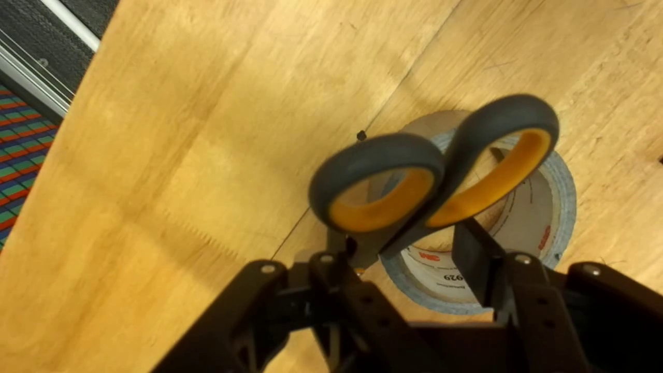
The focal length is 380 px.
[INFO] distance between the surface at 589,131 and the surface at 379,274: 5.8 inches
[INFO] deeper of the surface at 572,346 and the surface at 379,274: The surface at 379,274
[INFO] camera-to-surface at 505,341 distance: 3.4 inches
